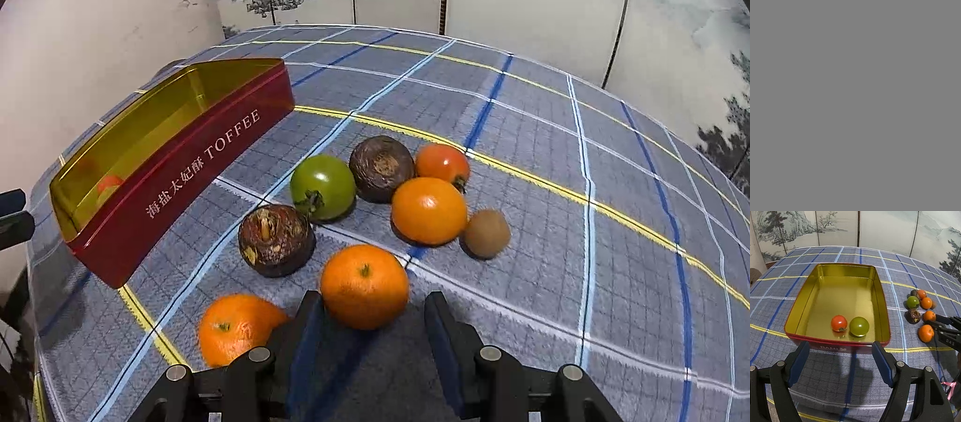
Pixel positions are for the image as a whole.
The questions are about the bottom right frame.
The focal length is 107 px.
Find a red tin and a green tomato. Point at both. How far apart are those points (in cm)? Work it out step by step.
Red tin: at (883, 317), depth ≈ 19.7 cm
Green tomato: at (859, 326), depth ≈ 18.4 cm
Difference in the image plane ≈ 5.3 cm
Depth difference = 19.7 - 18.4 = 1.3 cm
Straight-line distance = √(difference in the image plane² + depth difference²) = √(5.3² + 1.3²) = 5.5 cm
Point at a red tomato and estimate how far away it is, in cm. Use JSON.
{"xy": [839, 323], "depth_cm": 19.5}
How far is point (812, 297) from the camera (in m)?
0.272
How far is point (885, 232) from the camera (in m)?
0.637
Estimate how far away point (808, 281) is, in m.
0.255
